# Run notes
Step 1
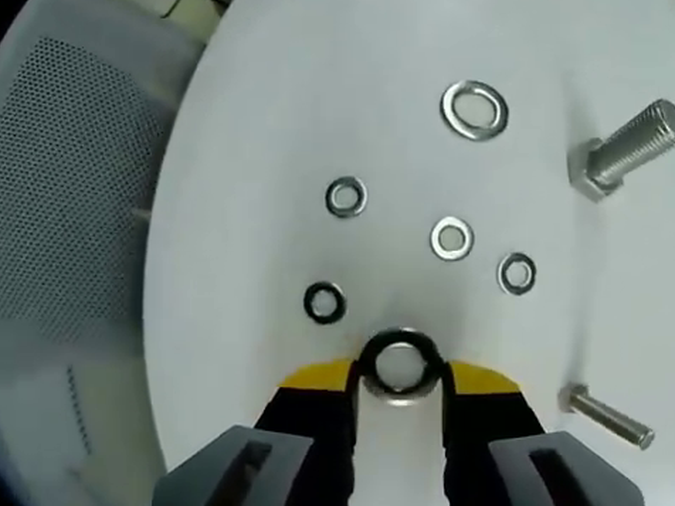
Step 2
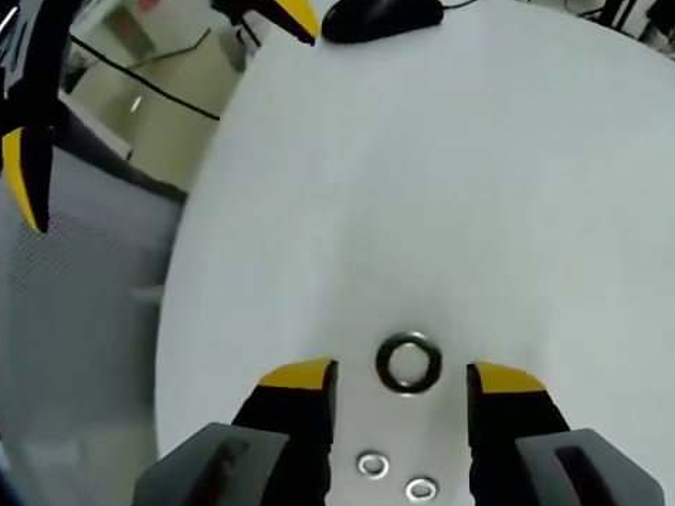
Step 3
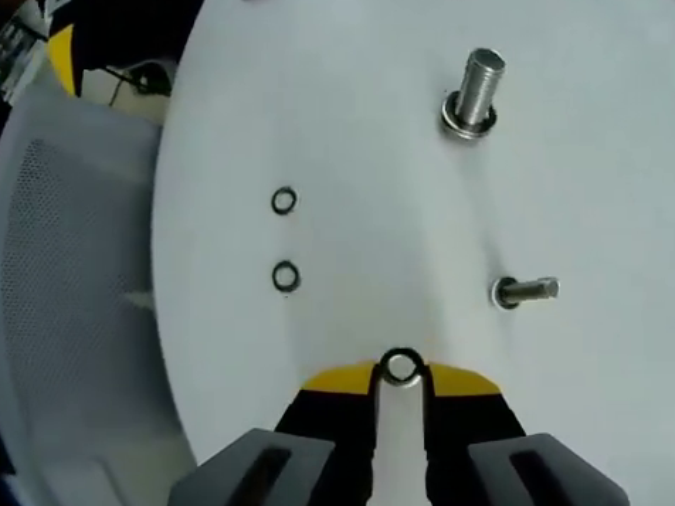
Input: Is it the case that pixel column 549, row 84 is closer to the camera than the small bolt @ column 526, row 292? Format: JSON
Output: {"value": false}
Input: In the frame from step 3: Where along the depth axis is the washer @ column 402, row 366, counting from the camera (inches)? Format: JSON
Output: {"value_in": 4.8}
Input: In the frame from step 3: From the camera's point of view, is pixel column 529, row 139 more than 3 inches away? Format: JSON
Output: {"value": true}
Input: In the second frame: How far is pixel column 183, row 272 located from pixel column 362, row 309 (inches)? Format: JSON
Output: {"value_in": 5.2}
